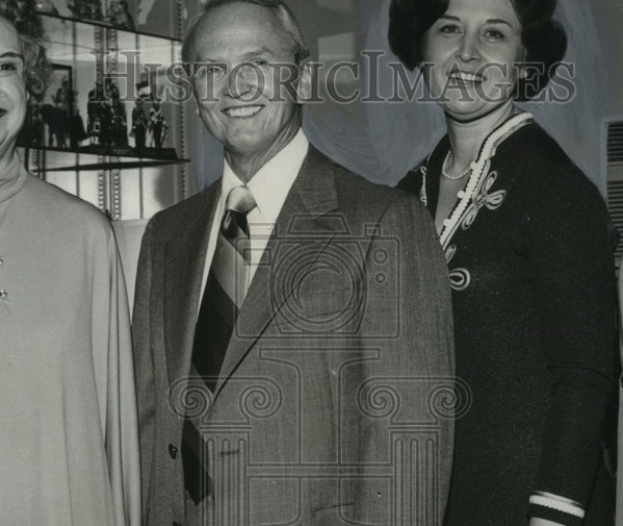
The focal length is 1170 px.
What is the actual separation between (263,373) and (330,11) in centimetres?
110

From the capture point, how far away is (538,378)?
244 centimetres

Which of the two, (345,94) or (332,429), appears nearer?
(332,429)

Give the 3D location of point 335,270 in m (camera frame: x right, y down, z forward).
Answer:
(0.05, 0.02, 2.43)

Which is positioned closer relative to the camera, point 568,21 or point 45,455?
point 45,455

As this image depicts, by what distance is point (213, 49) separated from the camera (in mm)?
2471

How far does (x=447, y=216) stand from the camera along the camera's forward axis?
255 centimetres

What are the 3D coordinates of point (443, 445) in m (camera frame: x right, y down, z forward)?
(0.27, 0.38, 2.41)

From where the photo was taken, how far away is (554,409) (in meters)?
2.38

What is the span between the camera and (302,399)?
95.4 inches

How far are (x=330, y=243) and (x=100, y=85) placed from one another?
3.33 ft

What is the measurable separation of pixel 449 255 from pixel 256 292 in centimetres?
42

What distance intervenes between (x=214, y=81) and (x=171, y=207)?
0.34 meters

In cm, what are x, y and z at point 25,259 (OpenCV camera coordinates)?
(-61, -1, 252)

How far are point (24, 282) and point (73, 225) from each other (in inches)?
6.6

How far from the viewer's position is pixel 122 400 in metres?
2.56

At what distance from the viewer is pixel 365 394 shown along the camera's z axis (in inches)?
93.8

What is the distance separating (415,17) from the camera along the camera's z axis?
107 inches

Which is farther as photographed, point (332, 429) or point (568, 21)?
point (568, 21)

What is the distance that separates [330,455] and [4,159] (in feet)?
3.09

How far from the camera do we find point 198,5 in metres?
3.21
